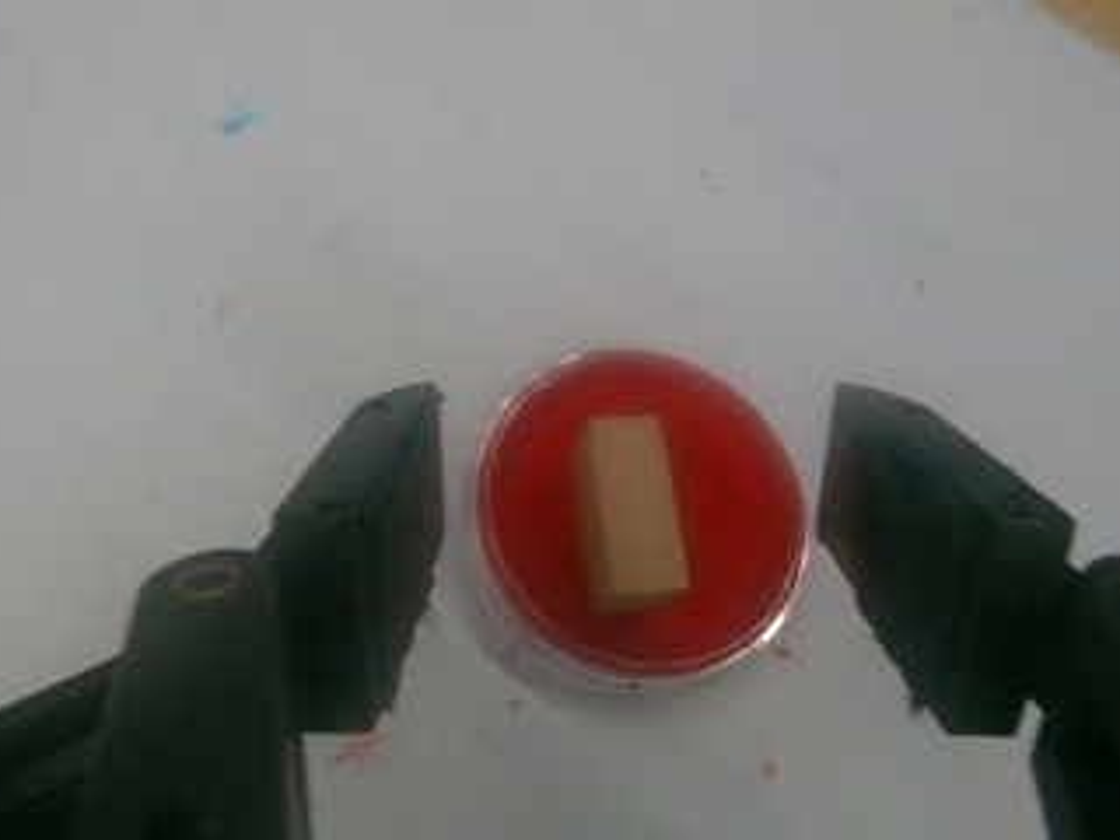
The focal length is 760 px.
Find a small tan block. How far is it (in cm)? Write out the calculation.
Pixel: (631, 516)
Endpoints: (615, 418), (642, 605)
Size in the image = √((642 − 615)² + (605 − 418)²) = 189 px
True size ≈ 3.7 cm
Distance = focal length × true size ÷ size in the image = 760 × 3.7 ÷ 189 = 14.9 cm
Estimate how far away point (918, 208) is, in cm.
25.1
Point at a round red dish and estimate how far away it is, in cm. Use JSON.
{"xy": [726, 509], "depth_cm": 17.5}
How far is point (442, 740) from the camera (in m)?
0.159
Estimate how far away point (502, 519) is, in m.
0.164
